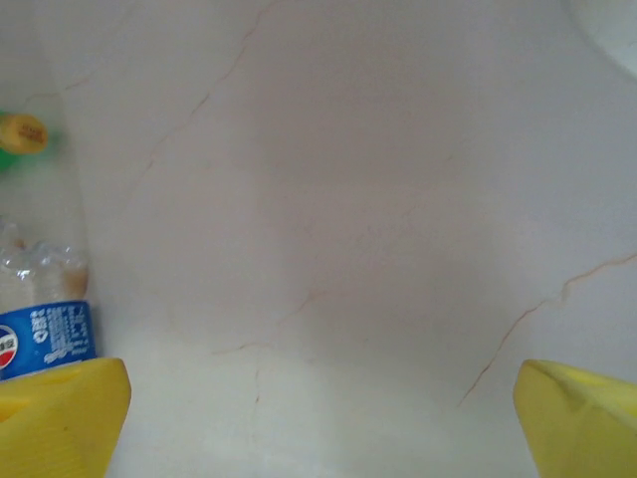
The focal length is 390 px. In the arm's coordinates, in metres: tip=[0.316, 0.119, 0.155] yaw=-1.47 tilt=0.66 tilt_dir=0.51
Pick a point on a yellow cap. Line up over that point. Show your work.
Yellow cap: at (22, 133)
Where the gripper would land: (393, 328)
Offset right in the image ~ -0.269 m
Offset up in the image ~ 0.139 m
Image right, in the arm's axes = (cos(yaw), sin(yaw)) = (cos(-1.47), sin(-1.47)) = (0.101, -0.995)
Image up, in the arm's axes = (-sin(yaw), cos(yaw)) = (0.995, 0.101)
Move = offset right * image right + offset up * image up = -0.269 * (0.101, -0.995) + 0.139 * (0.995, 0.101) = (0.111, 0.282) m
Target = tip + move = (0.316, 0.119) + (0.111, 0.282) = (0.427, 0.401) m
Distance to move = sqrt(0.111**2 + 0.282**2) = 0.303 m
Lined up before moving (within 0.02 m)? 0.303 >= 0.02, so no
